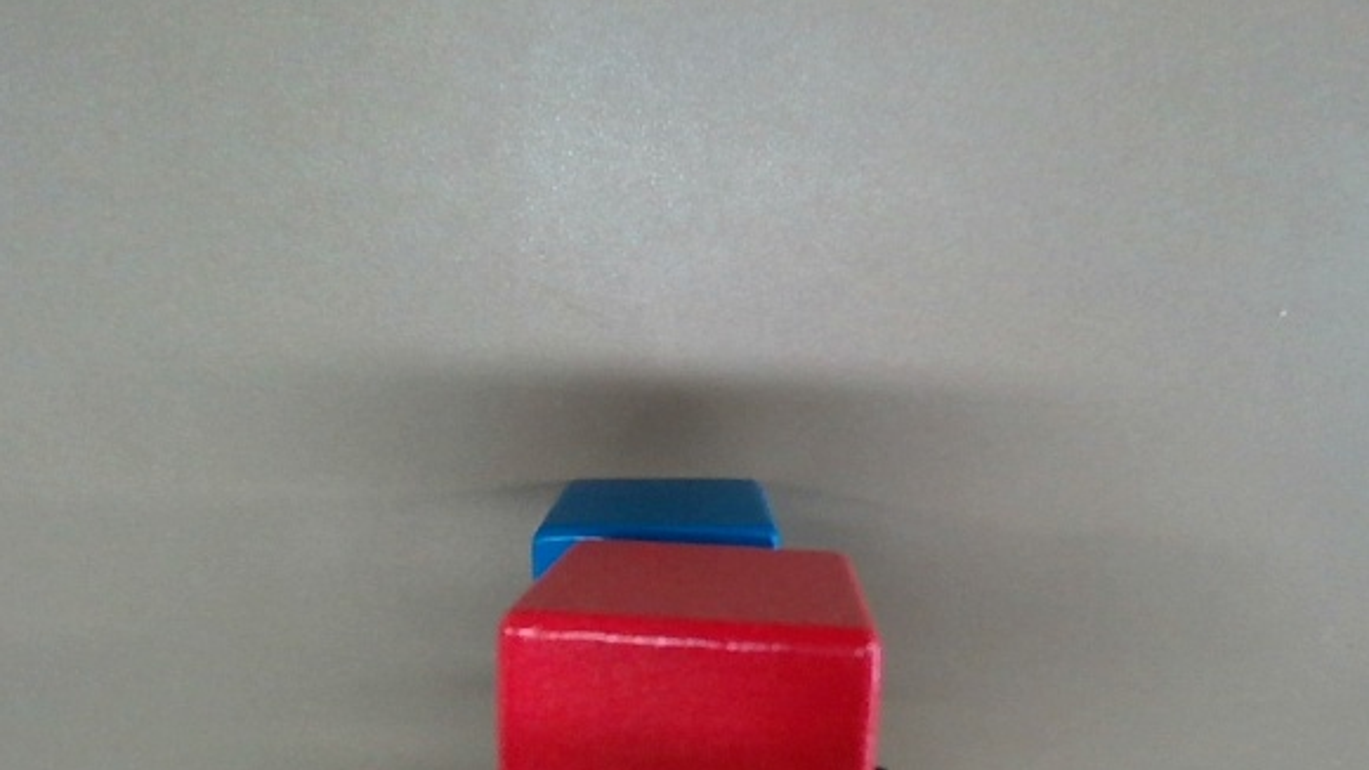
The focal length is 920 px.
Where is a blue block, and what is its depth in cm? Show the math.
Location: (657, 523)
Edge pixels: (536, 531), (768, 502)
Span in the image = sqrt((768 - 536)**2 + (531 - 502)**2) = 234 px
Real span ~ 5.2 cm
Depth = focal length * real span / span in the image = 920 * 5.2 / 234 = 20.4 cm
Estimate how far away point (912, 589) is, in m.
0.237
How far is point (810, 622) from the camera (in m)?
0.124
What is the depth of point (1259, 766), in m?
0.256
